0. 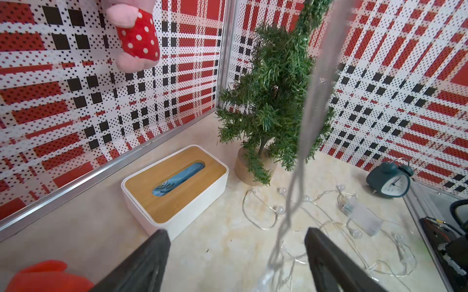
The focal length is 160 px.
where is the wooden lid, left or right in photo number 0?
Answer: left
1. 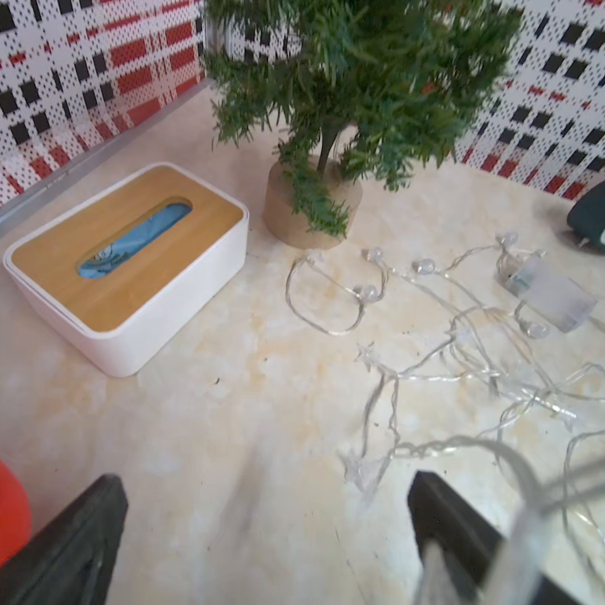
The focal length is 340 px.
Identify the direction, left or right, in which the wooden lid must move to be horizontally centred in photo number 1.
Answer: right
